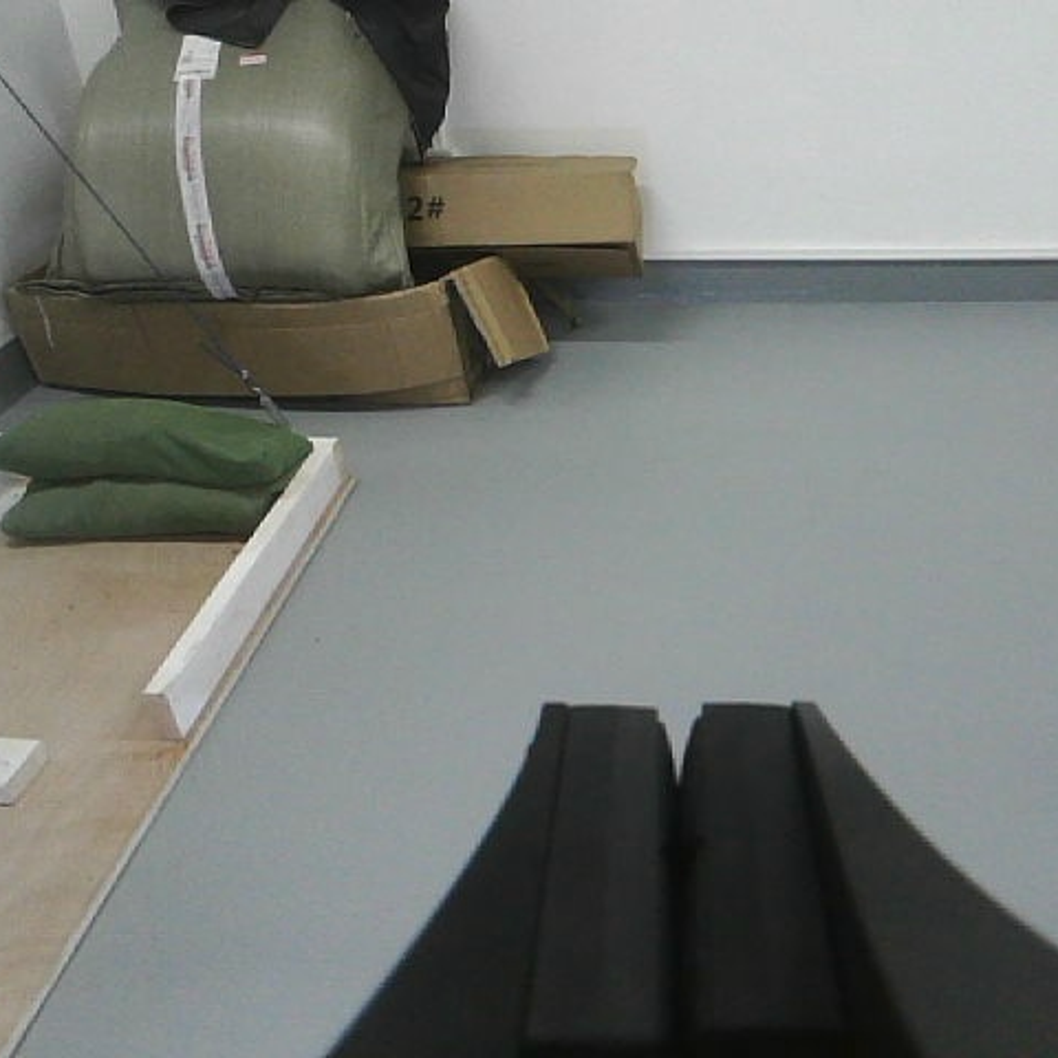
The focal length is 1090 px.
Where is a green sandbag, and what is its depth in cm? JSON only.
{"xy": [122, 435], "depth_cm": 172.2}
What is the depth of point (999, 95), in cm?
236.6
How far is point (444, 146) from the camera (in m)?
2.500
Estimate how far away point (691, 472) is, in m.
1.962
